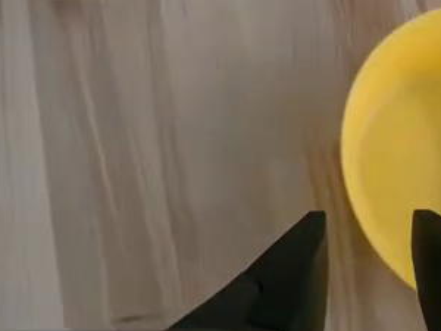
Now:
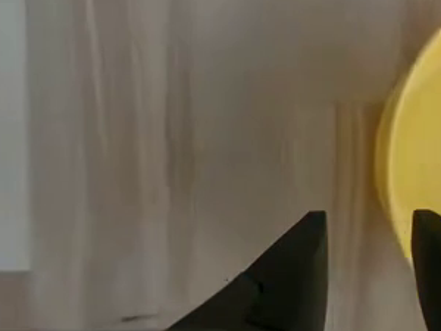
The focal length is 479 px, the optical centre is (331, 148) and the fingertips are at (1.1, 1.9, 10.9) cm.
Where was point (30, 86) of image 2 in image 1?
[50, 184]
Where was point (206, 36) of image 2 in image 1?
[187, 116]
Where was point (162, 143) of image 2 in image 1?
[165, 211]
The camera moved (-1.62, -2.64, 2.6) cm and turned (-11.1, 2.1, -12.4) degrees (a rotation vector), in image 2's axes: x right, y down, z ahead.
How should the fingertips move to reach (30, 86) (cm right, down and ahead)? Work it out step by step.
Match in image 1: (50, 184)
Lens distortion: small
Corrected for the turn = (50, 184) rotated by (11.1, -2.1, 12.4) degrees = (30, 25)
Parallax in y = 25 - 86 = -61 px
Pixels from centre = 25 - 148 = -123 px
Depth = (focal length * move down - pixels from centre * move ahead) / parallax = (479 * (-2.64) - (-123) * 2.6) / (-61) = (-1264.56 - (-319.8)) / (-61) = -944.76 / (-61) = 15.5 cm
Right of the camera = (x - centre x) * depth / focal length = (30 - 331) * 15.5 / 479 = -9.7 cm
Down from the camera = (y - centre y) * depth / focal length = (86 - 148) * 15.5 / 479 = -2.0 cm
Offset = (right, down, depth) - fingertips = (-9.7, -2.0, 15.5) - (1.1, 1.9, 10.9) = (-10.8, -3.9, 4.6) cm
Between the fingers? no
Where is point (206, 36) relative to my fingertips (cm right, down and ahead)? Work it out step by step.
Match in image 1: (187, 116)
Lens distortion: small
Corrected for the turn = (187, 116) rotated by (11.1, -2.1, 12.4) degrees = (183, -14)
Parallax in y = -14 - 36 = -50 px
Pixels from centre = -14 - 148 = -162 px
Depth = (focal length * move down - pixels from centre * move ahead) / parallax = (479 * (-2.64) - (-162) * 2.6) / (-50) = (-1264.56 - (-421.2)) / (-50) = -843.36 / (-50) = 16.9 cm
Right of the camera = (x - centre x) * depth / focal length = (206 - 331) * 16.9 / 479 = -4.4 cm
Down from the camera = (y - centre y) * depth / focal length = (36 - 148) * 16.9 / 479 = -4.0 cm
Offset = (right, down, depth) - fingertips = (-4.4, -4.0, 16.9) - (1.1, 1.9, 10.9) = (-5.5, -5.9, 6.0) cm
Between the fingers? no
